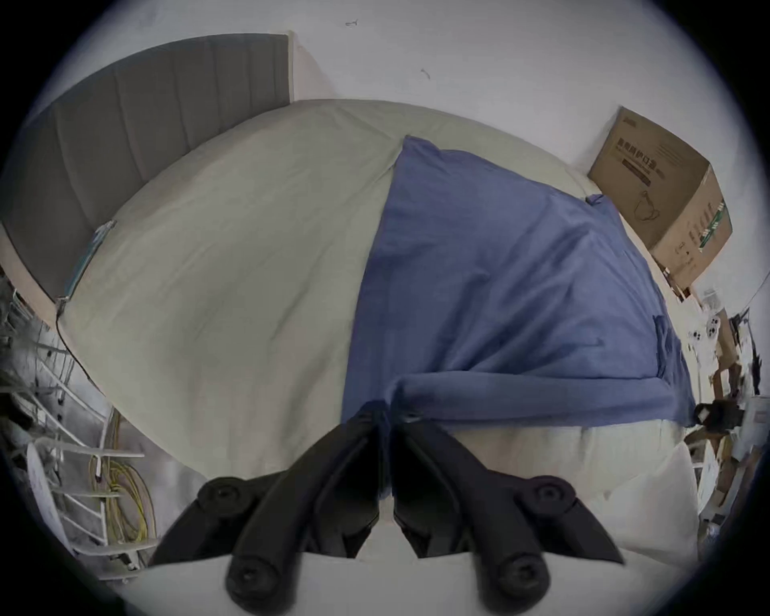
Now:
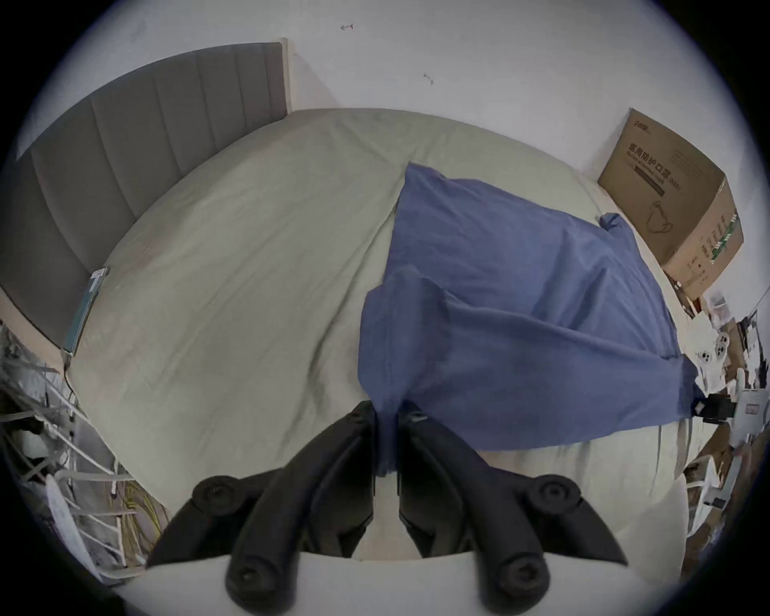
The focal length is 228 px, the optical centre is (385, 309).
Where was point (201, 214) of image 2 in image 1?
[211, 173]
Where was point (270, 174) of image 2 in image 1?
[277, 143]
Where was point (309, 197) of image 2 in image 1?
[314, 158]
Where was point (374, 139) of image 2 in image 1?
[373, 121]
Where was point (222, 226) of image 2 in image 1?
[231, 179]
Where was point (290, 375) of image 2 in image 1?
[290, 278]
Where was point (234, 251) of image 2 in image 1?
[243, 194]
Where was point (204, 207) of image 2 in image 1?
[213, 168]
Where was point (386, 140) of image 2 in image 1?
[384, 122]
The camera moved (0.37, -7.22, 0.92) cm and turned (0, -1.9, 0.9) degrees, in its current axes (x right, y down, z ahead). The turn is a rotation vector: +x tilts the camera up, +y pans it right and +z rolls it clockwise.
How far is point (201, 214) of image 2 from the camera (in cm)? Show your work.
Same point in image 1: (211, 173)
Lens distortion: too large to triangulate
Depth by eye ≈ 25.9 cm
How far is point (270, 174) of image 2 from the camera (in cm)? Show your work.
Same point in image 1: (277, 143)
Lens distortion: too large to triangulate
Depth by eye ≈ 32.0 cm
